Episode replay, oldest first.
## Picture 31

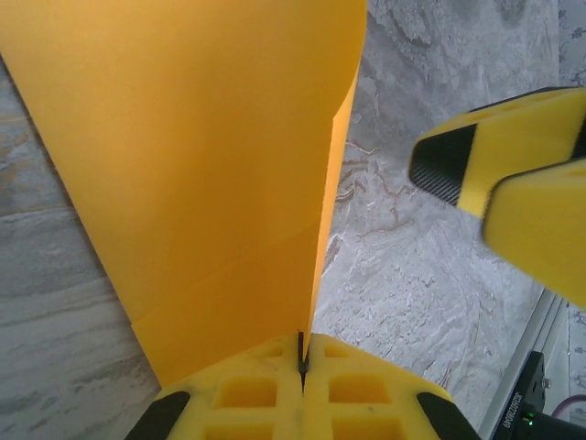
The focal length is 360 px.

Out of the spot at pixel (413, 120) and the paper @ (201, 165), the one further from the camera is the spot at pixel (413, 120).
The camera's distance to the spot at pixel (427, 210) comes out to 0.190 metres.
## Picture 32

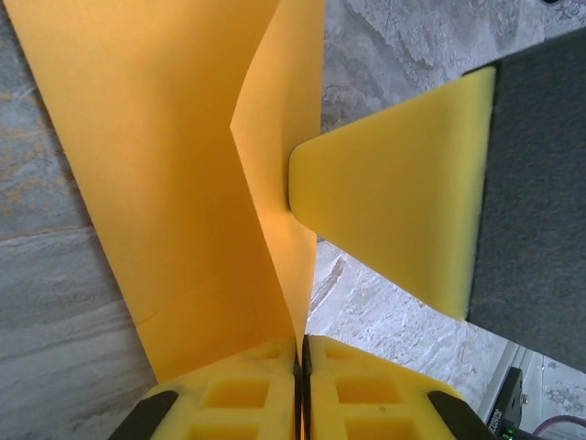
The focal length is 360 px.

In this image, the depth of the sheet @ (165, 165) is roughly 0.080 metres.
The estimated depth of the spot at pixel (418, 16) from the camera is 0.172 metres.
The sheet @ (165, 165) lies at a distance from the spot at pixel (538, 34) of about 0.487 metres.
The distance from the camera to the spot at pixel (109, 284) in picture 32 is 0.073 metres.
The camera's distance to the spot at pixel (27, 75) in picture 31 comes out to 0.066 metres.
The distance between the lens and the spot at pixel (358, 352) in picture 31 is 0.078 metres.
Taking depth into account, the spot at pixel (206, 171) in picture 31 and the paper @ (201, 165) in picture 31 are 0.002 metres apart.
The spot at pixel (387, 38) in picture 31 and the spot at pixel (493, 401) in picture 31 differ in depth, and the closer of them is the spot at pixel (387, 38) in picture 31.
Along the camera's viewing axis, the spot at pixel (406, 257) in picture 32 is 0.056 metres out.
